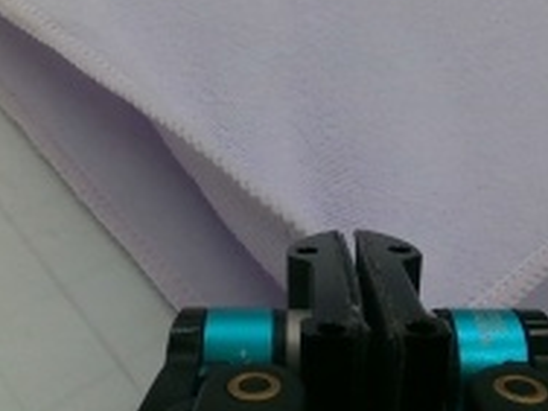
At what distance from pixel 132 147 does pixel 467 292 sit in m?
0.09

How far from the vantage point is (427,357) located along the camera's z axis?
0.249 ft

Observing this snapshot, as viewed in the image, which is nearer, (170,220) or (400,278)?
(400,278)

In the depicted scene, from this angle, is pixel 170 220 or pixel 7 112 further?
pixel 7 112

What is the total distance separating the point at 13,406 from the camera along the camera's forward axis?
0.397 feet

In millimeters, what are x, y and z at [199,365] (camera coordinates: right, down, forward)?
(-10, 21, 82)

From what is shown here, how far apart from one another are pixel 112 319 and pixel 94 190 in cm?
3.8

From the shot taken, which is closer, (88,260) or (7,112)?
(88,260)

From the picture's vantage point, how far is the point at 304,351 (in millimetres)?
79

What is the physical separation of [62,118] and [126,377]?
0.08 m

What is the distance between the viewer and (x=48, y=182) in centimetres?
16.1

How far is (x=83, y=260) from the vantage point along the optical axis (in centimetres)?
14.6

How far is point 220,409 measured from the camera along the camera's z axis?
6.6cm

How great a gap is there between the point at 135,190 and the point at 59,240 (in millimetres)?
23

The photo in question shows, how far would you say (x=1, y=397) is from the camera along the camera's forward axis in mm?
122

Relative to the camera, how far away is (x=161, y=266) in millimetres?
144

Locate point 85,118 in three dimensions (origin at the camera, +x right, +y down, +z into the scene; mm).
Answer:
(-52, -24, 178)
